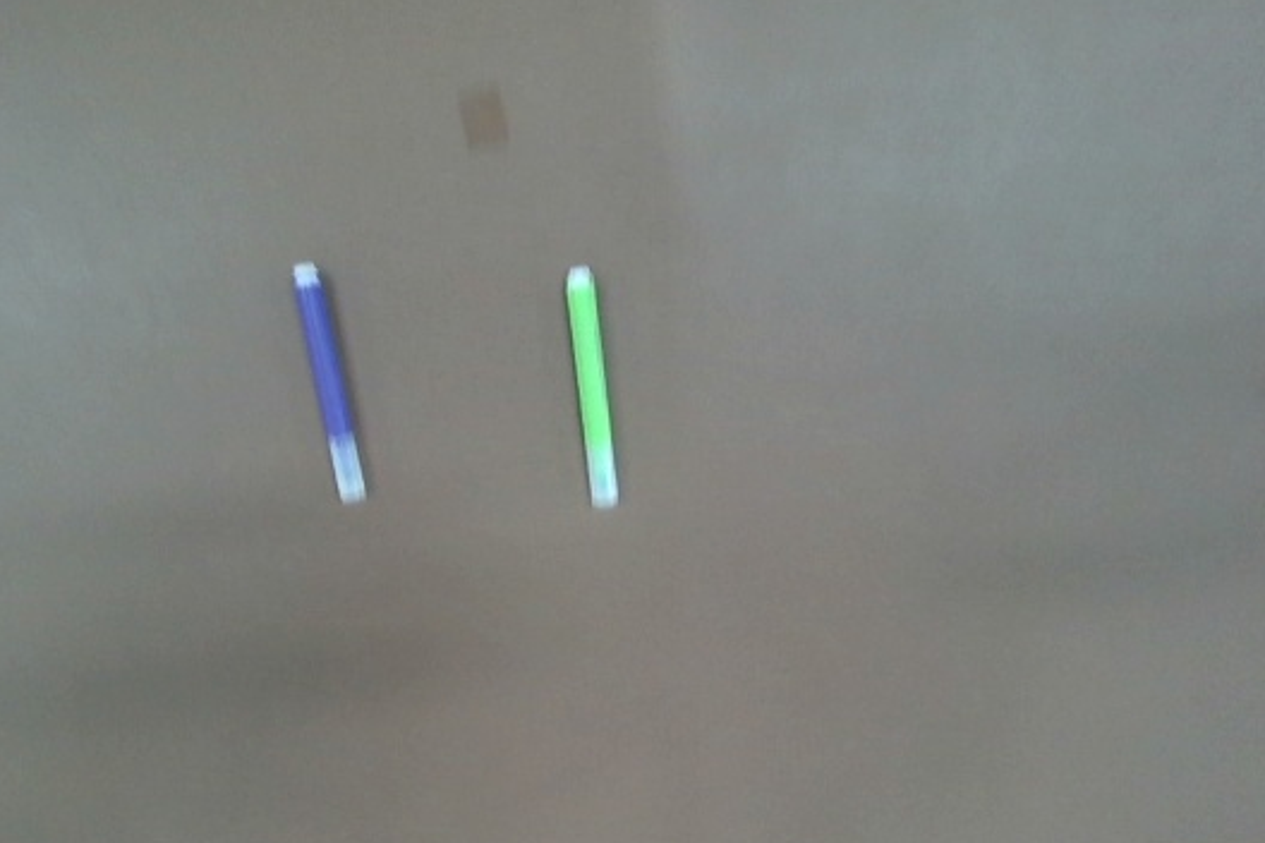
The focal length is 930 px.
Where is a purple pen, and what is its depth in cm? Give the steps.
Pixel: (331, 381)
Edges: (305, 265), (355, 501)
Span in pixels = sqrt((355 - 305)^2 + (501 - 265)^2) = 241 px
Physical span ≈ 13.9 cm
Depth = focal length * physical span / span in pixels = 930 * 13.9 / 241 = 53.6 cm
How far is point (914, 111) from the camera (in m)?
0.50
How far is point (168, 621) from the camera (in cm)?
58.0
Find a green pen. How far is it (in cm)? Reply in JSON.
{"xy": [592, 384], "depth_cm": 53.5}
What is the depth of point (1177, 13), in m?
0.48
